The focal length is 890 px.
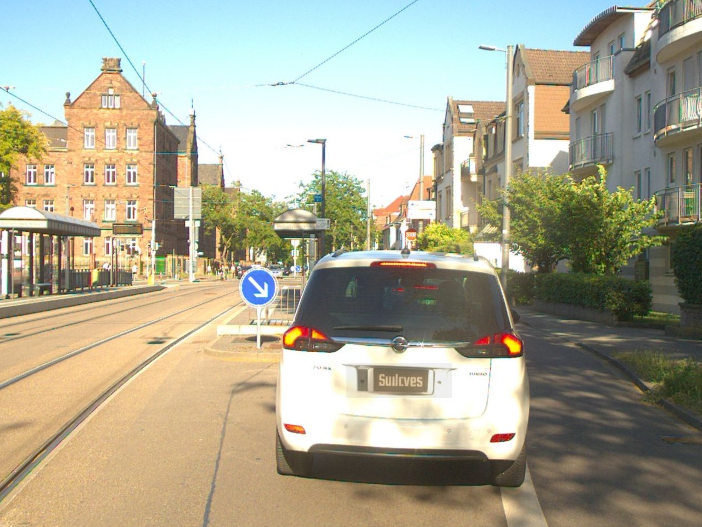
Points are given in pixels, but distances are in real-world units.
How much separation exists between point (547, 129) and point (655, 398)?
40.4m

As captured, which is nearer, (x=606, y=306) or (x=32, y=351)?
(x=32, y=351)

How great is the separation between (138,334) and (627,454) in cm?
1376

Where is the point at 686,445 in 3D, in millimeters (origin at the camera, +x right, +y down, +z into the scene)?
(3087, 1591, 8100)

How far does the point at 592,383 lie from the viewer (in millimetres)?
12242

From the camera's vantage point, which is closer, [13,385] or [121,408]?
[121,408]

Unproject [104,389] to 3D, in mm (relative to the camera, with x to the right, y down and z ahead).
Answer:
(-3057, 1489, 11036)

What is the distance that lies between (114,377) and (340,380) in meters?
7.20

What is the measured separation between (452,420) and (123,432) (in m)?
3.76

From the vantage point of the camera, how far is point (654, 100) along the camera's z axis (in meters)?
31.2

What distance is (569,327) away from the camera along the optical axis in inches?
915

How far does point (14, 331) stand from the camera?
20.6 metres

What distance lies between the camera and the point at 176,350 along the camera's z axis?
52.5 ft

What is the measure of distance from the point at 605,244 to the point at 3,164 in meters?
42.4

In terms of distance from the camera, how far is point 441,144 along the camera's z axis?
74909mm

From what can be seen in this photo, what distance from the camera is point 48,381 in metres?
11.9

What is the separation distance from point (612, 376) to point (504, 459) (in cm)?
789

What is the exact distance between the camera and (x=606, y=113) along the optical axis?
36.3 m

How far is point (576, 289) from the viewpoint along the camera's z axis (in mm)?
26248

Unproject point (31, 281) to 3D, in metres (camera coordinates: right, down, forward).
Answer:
(-12.53, 0.69, 34.93)

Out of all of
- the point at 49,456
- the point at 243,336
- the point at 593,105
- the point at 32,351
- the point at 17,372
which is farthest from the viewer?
the point at 593,105

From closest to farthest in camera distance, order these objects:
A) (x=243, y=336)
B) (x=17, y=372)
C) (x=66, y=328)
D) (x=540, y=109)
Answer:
1. (x=17, y=372)
2. (x=243, y=336)
3. (x=66, y=328)
4. (x=540, y=109)
